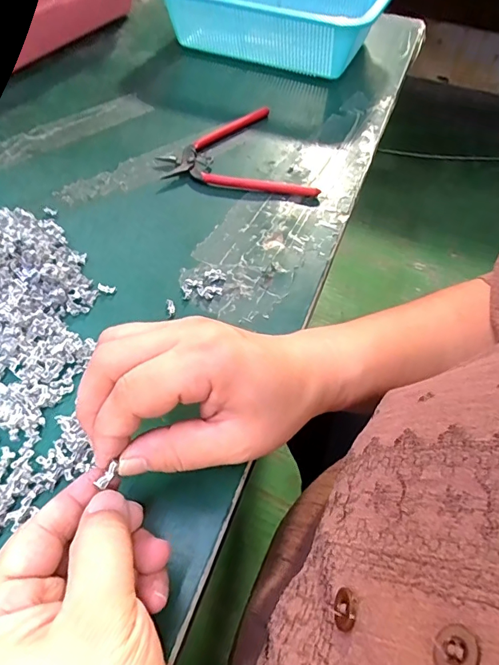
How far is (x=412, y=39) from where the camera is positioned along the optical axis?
563 mm

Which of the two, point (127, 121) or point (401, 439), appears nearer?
point (401, 439)

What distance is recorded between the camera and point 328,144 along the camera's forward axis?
0.440 metres

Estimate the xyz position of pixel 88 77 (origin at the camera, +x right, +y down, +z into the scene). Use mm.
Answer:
(-183, -290, 502)

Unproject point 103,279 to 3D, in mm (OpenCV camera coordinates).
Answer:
(-108, -40, 333)

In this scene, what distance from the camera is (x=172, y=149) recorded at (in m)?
0.422

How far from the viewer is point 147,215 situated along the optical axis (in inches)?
14.67

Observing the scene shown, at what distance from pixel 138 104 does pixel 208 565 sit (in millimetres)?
441

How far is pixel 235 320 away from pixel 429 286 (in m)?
1.160

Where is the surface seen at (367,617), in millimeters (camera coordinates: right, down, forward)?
(38, 90, 146)

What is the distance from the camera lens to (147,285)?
13.01 inches

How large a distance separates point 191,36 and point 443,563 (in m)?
0.579

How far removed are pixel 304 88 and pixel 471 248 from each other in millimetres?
1143

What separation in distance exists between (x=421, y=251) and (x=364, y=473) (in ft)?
4.435

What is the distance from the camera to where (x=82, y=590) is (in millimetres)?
161

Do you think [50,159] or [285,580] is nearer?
[285,580]

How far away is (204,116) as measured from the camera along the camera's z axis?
465mm

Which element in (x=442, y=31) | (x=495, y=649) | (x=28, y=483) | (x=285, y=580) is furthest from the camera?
(x=442, y=31)

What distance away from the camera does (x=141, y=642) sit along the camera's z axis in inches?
6.25

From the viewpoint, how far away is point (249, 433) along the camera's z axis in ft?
0.669

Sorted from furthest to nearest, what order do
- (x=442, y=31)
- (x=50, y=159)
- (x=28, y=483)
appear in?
(x=442, y=31), (x=50, y=159), (x=28, y=483)

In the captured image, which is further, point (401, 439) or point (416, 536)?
point (401, 439)

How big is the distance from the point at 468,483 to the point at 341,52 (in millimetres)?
463
